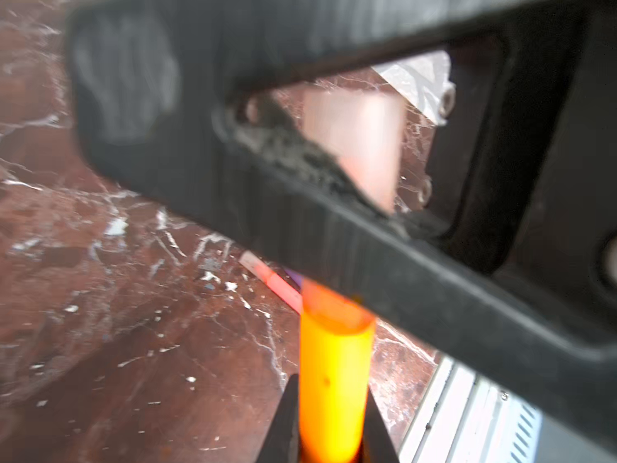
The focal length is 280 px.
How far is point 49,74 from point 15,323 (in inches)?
11.17

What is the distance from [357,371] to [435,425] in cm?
29.3

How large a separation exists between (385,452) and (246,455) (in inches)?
8.64

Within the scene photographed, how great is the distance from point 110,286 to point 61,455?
0.378 ft

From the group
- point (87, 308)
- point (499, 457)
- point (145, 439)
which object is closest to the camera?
point (145, 439)

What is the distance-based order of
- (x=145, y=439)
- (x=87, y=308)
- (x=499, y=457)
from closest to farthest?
(x=145, y=439)
(x=87, y=308)
(x=499, y=457)

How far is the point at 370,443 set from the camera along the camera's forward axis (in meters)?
0.063

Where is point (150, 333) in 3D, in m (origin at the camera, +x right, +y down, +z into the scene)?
(-0.137, 0.083, 0.256)

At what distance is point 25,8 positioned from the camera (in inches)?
15.71

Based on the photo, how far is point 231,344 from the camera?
26.7 centimetres

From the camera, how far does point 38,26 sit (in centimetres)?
39.0

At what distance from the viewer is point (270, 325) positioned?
0.934ft

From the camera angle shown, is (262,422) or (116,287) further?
(116,287)

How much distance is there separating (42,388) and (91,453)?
5.9 cm

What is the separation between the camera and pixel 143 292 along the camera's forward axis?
10.65 inches

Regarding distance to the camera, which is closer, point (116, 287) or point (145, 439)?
point (145, 439)

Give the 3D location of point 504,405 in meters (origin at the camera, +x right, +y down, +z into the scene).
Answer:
(0.226, 0.187, 0.306)

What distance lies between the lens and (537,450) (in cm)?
29.0

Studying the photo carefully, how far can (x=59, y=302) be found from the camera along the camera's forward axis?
0.251m

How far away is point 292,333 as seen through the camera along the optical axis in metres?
0.287

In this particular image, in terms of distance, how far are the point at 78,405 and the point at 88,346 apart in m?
0.039

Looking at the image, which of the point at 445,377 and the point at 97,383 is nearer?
the point at 97,383

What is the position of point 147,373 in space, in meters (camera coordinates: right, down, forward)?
(-0.131, 0.109, 0.241)
